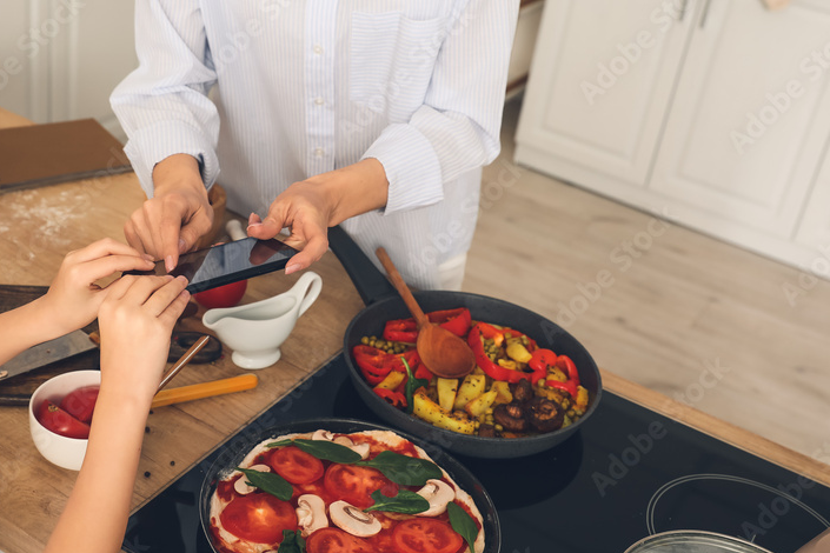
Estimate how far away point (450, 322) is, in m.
1.177
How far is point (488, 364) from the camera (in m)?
1.107
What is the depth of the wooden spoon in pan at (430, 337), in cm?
109.9
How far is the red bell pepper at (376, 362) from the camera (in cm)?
109.4
